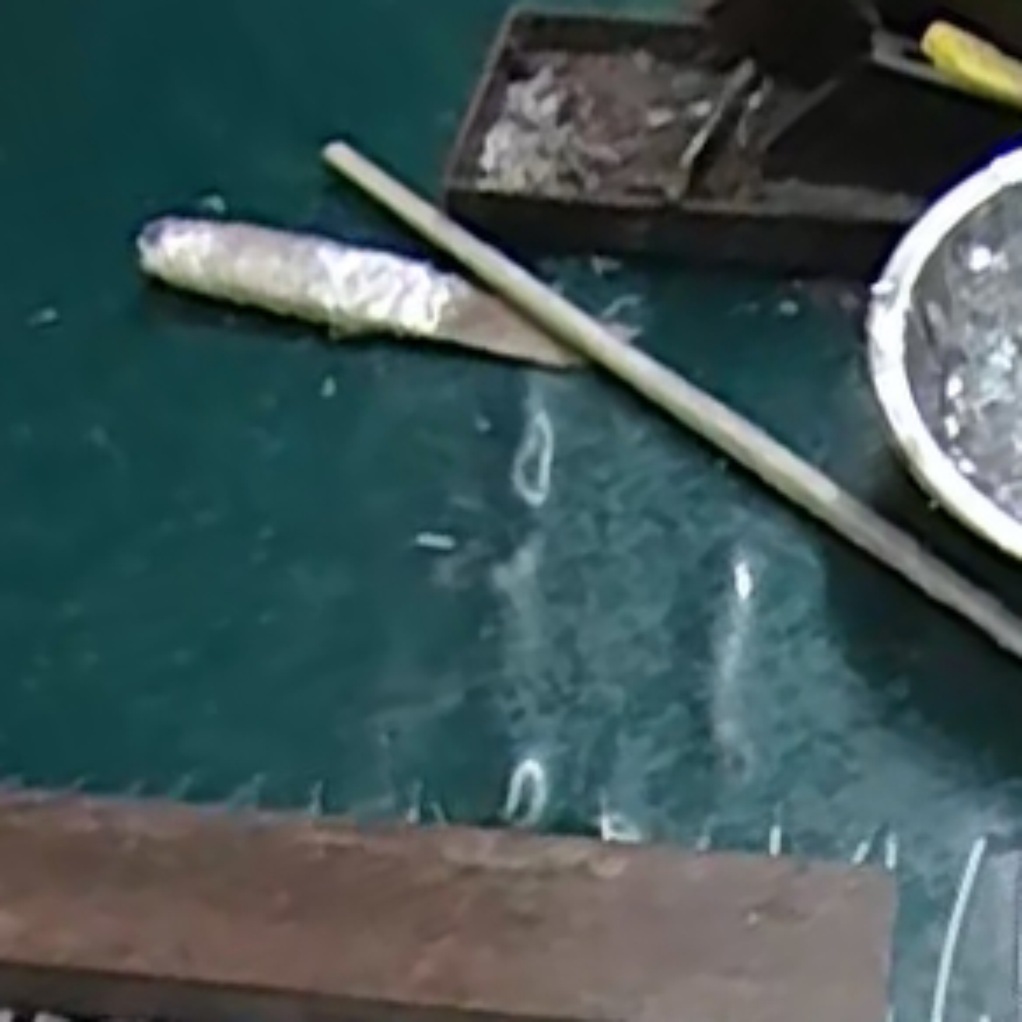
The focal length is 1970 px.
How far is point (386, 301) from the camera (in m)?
0.41
